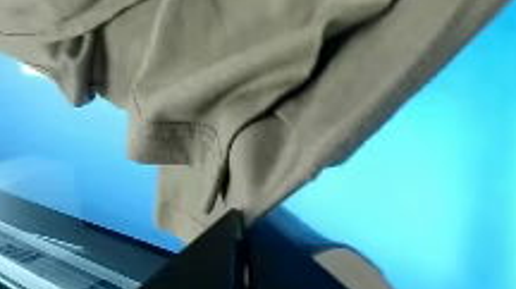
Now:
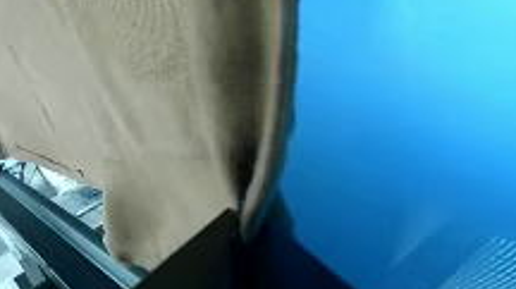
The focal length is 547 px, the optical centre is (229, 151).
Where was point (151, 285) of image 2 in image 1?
on the gripper
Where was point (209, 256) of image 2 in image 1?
on the gripper
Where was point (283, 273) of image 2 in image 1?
on the gripper
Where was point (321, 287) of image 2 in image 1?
on the gripper
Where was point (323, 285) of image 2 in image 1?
on the gripper
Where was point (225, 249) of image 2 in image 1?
on the gripper
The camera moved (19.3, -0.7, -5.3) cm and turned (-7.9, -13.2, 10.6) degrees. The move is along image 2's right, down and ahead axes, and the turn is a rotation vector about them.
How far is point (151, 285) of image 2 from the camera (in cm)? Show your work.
In image 1: it moves with the camera, so can't triangulate
Depth by eye ~ 11.3 cm
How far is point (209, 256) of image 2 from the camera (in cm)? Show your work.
In image 1: it moves with the camera, so can't triangulate
Depth by eye ~ 12.7 cm
